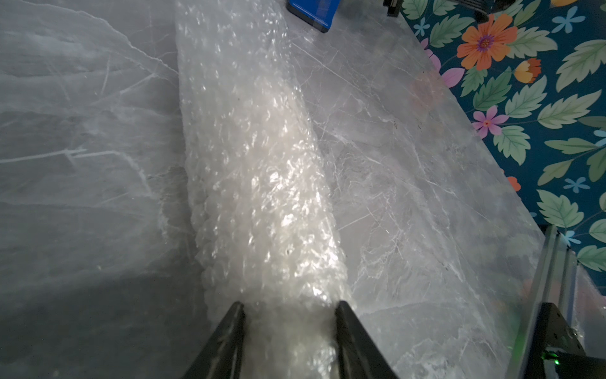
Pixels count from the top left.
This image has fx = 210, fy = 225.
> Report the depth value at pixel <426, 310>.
Approximately 7.9 in.
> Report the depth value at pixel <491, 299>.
Approximately 10.2 in.
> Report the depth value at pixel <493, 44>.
Approximately 17.2 in.
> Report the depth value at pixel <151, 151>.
Approximately 5.2 in.
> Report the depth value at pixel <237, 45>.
Approximately 4.8 in.
